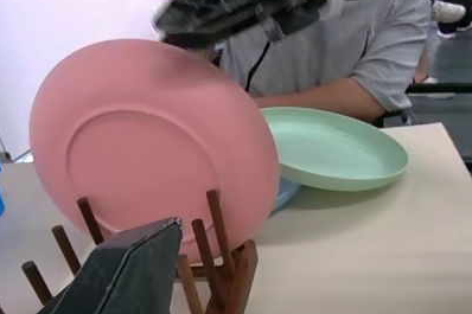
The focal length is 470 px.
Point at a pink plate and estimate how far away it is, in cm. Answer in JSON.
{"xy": [141, 127], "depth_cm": 33.3}
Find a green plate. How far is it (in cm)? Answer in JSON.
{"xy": [329, 151], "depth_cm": 58.9}
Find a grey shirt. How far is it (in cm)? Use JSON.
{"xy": [374, 44], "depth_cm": 92.1}
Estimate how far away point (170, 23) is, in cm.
29.1
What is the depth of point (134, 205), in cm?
37.4
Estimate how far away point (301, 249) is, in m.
0.43
